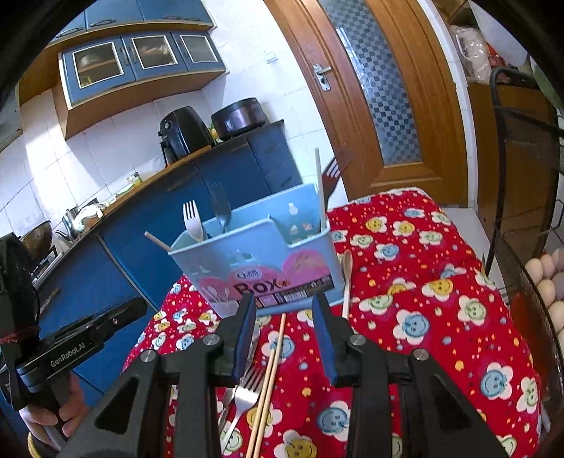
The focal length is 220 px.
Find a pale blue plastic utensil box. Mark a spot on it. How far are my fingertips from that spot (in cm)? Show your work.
Where the fingertips would meet: at (284, 304), depth ≈ 12.9 cm
Pale blue plastic utensil box: at (273, 252), depth ≈ 22.0 cm
Ahead = object depth − fingertip depth = 22.0 − 12.9 = 9.1 cm
Right of the fingertips ≈ -1.1 cm
Down from the fingertips ≈ -2.9 cm
Straight-line distance = √(ahead² + right² + down²) = √(9.1² + (-1.1)² + (-2.9)²) = 9.6 cm
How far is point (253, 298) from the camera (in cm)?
11.6
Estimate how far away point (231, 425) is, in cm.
16.3
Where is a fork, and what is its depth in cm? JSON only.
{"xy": [247, 393], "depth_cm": 18.9}
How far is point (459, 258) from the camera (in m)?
0.217
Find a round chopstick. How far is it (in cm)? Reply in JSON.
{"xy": [282, 322], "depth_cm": 25.1}
